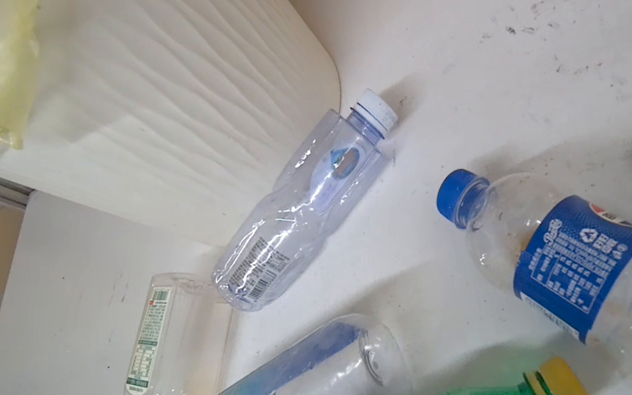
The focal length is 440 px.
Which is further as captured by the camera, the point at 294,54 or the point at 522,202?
the point at 294,54

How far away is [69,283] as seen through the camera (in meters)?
0.622

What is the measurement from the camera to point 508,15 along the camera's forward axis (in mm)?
327

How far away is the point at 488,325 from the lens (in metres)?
0.245

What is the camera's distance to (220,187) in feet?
1.147

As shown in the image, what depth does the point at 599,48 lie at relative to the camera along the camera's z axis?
0.882ft

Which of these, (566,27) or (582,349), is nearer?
(582,349)

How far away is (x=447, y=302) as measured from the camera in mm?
268

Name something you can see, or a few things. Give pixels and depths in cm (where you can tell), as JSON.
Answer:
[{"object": "blue-cap bottle", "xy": [566, 263], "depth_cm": 17.8}, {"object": "clear bottle", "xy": [297, 209]}]

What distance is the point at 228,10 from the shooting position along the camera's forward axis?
1.044 ft

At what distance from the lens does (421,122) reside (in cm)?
34.1

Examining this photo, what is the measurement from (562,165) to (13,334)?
735 millimetres

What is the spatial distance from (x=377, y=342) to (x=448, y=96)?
0.606ft

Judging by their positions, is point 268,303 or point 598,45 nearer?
point 598,45

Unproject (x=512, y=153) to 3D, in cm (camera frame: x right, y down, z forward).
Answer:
(13.2, -2.8, 27.9)

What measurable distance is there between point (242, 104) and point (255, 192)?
0.217 ft

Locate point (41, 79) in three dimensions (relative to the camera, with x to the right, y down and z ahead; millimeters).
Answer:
(-133, -52, 252)

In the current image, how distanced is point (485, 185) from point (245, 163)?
181 mm
